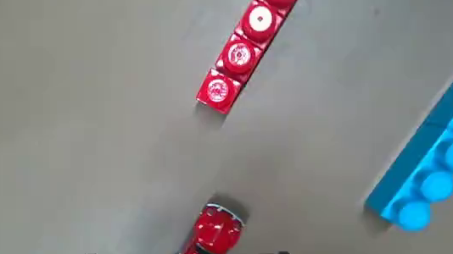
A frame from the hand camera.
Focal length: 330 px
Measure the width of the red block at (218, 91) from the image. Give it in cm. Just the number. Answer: 3.0
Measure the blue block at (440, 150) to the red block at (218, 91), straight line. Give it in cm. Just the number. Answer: 19.5
